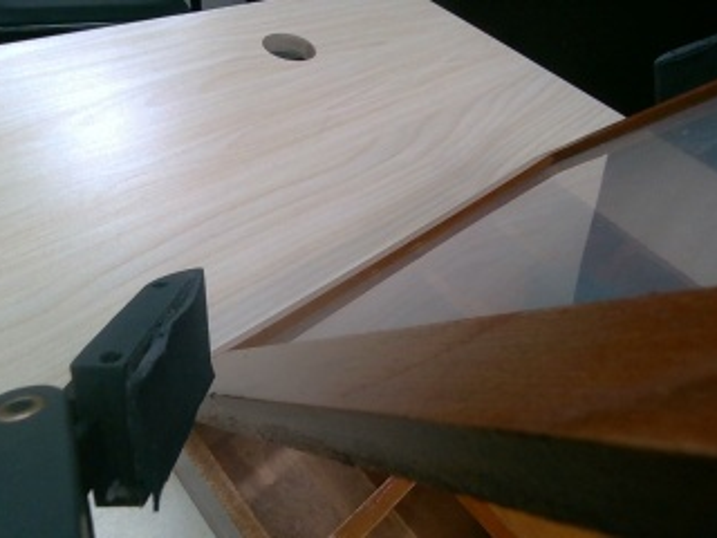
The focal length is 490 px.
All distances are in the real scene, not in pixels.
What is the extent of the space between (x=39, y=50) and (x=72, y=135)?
0.354ft

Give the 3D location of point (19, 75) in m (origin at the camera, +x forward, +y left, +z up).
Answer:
(0.325, 0.242, 0.138)

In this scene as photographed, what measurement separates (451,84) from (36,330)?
1.334 ft

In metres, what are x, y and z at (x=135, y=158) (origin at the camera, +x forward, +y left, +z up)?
(0.302, 0.144, 0.072)

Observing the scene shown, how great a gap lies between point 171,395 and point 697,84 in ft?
0.939

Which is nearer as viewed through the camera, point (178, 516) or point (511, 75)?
point (178, 516)

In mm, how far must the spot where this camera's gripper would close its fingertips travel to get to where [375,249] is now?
193

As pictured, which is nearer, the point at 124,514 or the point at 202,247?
the point at 124,514

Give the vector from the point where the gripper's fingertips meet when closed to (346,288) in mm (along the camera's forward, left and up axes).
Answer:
(108, 6, -1)

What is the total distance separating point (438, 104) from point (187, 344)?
15.95 inches

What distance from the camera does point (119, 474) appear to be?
67mm

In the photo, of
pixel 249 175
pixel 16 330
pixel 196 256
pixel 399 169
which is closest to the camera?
pixel 16 330

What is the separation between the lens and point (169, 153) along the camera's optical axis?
31.3 centimetres

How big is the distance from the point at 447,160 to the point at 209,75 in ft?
0.661

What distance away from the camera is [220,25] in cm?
43.7

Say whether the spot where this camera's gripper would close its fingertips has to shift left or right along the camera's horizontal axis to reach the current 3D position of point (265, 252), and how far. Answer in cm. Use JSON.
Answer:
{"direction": "left", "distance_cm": 5.5}

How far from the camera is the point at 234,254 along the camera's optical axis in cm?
27.4

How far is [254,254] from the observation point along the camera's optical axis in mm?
278

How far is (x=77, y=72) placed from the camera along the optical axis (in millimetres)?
343

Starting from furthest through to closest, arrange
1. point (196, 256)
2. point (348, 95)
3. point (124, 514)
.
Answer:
point (348, 95)
point (196, 256)
point (124, 514)

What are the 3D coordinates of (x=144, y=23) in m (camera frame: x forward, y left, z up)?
(0.408, 0.187, 0.214)

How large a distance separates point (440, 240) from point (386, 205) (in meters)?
0.090

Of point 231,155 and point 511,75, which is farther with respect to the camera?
point 511,75

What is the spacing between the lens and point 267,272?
10.73 inches

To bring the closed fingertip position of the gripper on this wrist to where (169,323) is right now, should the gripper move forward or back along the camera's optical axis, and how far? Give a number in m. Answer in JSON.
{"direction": "back", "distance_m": 0.035}

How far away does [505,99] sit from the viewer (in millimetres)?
476

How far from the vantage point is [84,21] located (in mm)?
832
